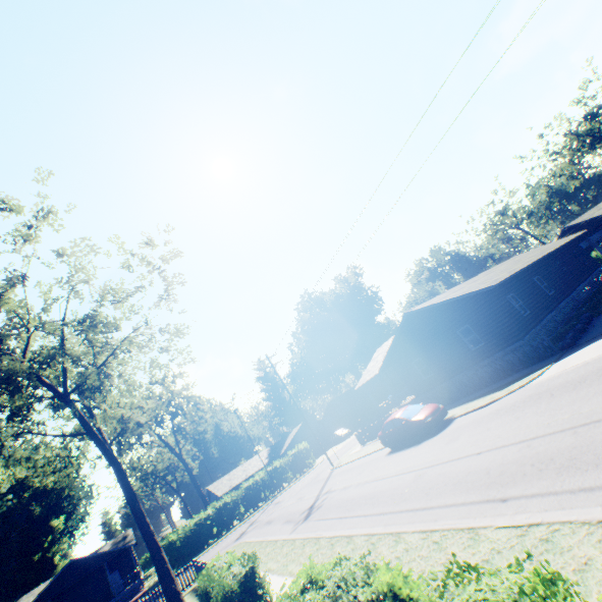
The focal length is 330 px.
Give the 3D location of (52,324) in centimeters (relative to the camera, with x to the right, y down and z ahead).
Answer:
(-1269, 123, 1679)

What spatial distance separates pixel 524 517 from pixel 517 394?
29.4 ft

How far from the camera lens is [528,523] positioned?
5.77 m

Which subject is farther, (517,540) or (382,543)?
(382,543)

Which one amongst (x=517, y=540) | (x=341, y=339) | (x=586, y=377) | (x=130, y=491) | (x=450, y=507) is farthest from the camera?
(x=341, y=339)

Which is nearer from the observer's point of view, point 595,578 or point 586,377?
point 595,578

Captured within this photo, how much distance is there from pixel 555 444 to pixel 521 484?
5.08 feet

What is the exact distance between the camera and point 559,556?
4.67 metres

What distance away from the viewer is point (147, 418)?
2444 cm

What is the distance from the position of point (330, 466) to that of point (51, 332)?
25.3m

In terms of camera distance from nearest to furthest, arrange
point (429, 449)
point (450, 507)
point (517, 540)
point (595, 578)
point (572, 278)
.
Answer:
1. point (595, 578)
2. point (517, 540)
3. point (450, 507)
4. point (429, 449)
5. point (572, 278)

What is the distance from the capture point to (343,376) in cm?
7758

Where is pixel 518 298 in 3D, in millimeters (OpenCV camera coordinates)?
(14528, -90, 21537)

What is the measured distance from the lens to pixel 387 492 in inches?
504

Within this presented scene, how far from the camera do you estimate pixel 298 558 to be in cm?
1188

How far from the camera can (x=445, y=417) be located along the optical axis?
59.7 feet

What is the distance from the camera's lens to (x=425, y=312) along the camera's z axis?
2364 centimetres

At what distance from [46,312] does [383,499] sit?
20.3 meters

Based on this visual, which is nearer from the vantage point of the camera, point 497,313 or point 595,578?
point 595,578

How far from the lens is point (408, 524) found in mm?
9075

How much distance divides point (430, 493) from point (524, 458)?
10.3 ft

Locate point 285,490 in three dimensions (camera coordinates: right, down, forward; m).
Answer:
(-1.68, 21.26, 36.25)

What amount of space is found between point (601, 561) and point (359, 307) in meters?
70.2
